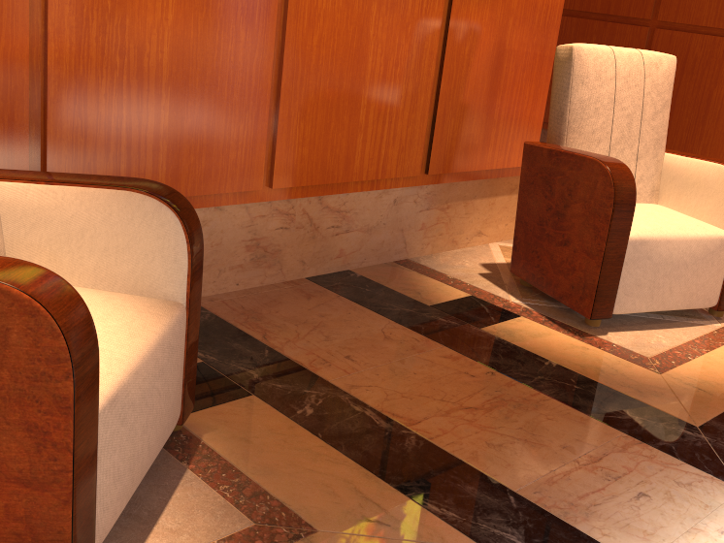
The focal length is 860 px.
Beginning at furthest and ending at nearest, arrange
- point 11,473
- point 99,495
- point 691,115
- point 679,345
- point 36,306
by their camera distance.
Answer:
point 691,115, point 679,345, point 99,495, point 11,473, point 36,306

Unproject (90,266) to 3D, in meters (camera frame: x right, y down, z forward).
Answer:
(-0.60, -0.01, 1.91)

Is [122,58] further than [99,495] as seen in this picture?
Yes

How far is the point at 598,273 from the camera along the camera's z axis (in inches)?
117

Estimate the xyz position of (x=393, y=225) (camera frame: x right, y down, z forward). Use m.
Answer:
(0.13, -0.19, 3.50)

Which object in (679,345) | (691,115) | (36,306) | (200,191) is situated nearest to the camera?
(36,306)

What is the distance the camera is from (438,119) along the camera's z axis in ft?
11.3

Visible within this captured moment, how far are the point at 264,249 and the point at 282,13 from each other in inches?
32.2

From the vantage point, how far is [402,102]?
327 centimetres

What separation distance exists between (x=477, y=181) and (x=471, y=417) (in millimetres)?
1692

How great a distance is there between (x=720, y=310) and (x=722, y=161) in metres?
0.58

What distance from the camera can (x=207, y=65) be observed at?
2630 mm

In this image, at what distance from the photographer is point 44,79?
2.32m

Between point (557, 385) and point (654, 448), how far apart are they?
385 mm

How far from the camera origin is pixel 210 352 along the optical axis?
253cm

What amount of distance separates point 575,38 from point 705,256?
3196 mm

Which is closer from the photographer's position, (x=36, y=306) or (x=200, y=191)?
(x=36, y=306)

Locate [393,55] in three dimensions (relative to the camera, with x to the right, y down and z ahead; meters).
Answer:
(0.12, -0.80, 3.16)

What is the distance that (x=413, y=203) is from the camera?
355cm

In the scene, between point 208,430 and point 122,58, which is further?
point 122,58

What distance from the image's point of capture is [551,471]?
211 centimetres

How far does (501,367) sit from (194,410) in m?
0.98

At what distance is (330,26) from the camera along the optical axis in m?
2.91
